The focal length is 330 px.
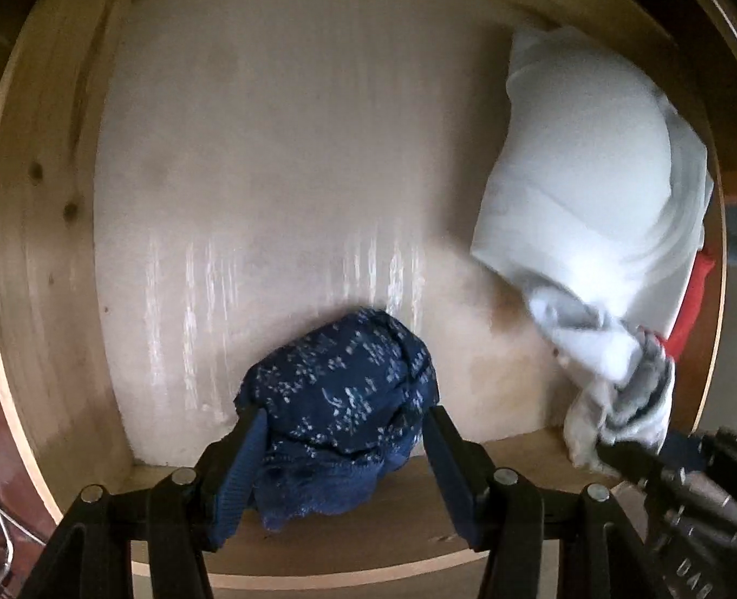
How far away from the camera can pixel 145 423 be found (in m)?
0.126

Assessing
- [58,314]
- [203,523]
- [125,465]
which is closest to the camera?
[203,523]

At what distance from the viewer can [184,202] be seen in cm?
11.9

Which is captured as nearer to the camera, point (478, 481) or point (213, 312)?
point (478, 481)

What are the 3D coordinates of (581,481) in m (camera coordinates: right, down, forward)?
(0.120, 0.096, 0.135)

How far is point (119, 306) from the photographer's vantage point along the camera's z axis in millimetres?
117

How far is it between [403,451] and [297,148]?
5.18 inches

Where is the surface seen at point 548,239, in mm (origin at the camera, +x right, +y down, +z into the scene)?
(66, -23, 107)

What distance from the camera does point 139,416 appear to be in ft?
0.410

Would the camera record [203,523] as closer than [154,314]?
Yes

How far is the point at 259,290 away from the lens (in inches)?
5.14

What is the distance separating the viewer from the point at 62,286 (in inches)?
3.45

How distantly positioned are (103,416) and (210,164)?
12.1 cm

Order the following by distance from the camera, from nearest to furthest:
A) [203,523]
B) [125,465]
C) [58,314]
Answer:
[203,523]
[58,314]
[125,465]

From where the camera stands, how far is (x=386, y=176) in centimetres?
13.4

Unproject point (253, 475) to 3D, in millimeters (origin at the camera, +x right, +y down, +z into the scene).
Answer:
(-35, 55, 89)

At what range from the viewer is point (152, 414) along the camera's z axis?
127mm

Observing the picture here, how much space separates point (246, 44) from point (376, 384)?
0.517ft

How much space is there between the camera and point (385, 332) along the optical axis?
0.420ft

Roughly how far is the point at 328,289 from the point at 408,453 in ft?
0.249

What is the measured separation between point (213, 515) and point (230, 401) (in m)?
0.081
